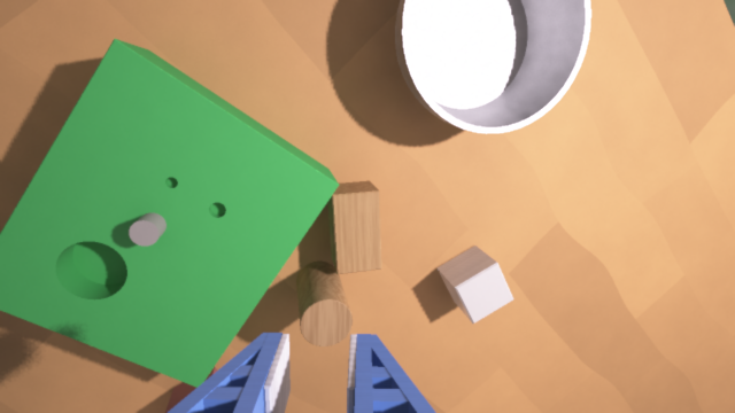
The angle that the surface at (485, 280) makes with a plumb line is 89°.
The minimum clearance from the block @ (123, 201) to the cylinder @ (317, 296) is 1 inch.
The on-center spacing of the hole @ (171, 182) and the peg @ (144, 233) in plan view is 1 inch.
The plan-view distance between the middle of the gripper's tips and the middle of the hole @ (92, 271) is 4 inches.
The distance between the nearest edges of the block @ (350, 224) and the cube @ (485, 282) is 2 inches.
